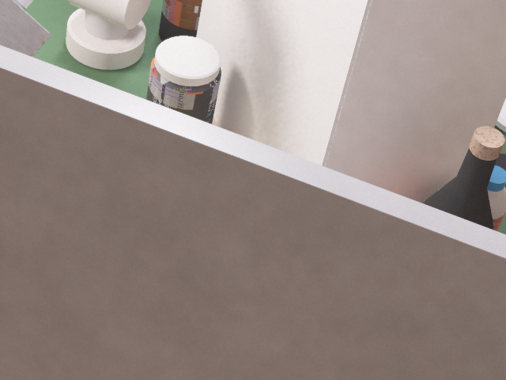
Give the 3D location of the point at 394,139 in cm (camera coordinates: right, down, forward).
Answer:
(14.8, -5.3, 140.1)

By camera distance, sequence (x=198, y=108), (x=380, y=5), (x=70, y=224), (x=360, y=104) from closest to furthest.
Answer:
(x=70, y=224), (x=380, y=5), (x=360, y=104), (x=198, y=108)

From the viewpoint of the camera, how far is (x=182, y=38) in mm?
1559

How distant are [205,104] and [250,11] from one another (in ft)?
0.391

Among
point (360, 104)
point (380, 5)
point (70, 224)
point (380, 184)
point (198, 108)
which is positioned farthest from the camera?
point (198, 108)

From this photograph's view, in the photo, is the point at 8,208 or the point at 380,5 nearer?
the point at 8,208

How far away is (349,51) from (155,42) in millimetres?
526

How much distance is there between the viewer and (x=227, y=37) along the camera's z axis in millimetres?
1597

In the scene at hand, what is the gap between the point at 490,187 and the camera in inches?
59.66

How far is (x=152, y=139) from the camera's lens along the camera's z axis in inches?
33.96

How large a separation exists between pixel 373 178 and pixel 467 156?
16.8 centimetres

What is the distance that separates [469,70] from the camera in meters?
1.363

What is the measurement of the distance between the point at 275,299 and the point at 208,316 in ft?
0.202

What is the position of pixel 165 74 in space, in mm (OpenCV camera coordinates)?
(-99, -132, 1520)

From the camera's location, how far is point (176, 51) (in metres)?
1.540

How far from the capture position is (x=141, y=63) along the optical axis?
1.733m

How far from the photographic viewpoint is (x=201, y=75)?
1518 mm

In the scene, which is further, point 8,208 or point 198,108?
point 198,108

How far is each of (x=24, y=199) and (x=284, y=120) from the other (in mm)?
568

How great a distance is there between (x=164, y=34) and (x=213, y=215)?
0.904 m

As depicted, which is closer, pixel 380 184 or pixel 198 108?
pixel 380 184

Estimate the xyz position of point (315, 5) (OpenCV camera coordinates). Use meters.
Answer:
(0.063, -0.187, 1.352)

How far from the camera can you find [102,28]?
168.8 cm
